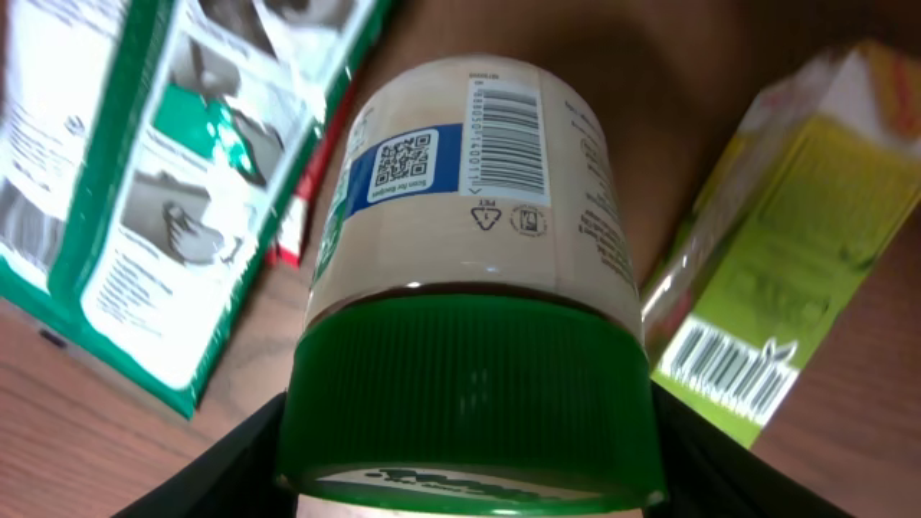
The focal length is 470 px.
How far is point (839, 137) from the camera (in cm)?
12.9
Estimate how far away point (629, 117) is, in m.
0.19
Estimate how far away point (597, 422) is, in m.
0.07
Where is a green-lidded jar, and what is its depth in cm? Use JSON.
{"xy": [468, 410], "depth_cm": 6.2}
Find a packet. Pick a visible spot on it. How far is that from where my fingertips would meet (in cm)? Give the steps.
Where the fingertips would meet: at (455, 428), depth ~ 9.5 cm
Packet: at (810, 194), depth ~ 13.1 cm
Ahead = object depth - fingertip depth = 13.1 - 9.5 = 3.6 cm
Right of the fingertips ~ 10.1 cm
Down from the fingertips ~ -5.2 cm
Straight-line distance = sqrt(ahead**2 + right**2 + down**2) = sqrt(3.6**2 + 10.1**2 + (-5.2)**2) = 11.9 cm
